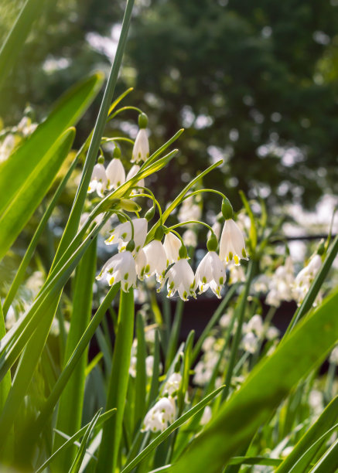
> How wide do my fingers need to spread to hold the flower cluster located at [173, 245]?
6.7 centimeters
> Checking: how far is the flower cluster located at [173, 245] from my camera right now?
30.2 centimeters
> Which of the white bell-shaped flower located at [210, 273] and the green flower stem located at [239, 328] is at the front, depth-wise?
the white bell-shaped flower
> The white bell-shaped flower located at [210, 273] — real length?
1.8 centimeters
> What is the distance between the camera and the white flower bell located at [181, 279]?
29.2 centimeters
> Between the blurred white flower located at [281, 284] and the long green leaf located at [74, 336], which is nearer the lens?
the long green leaf
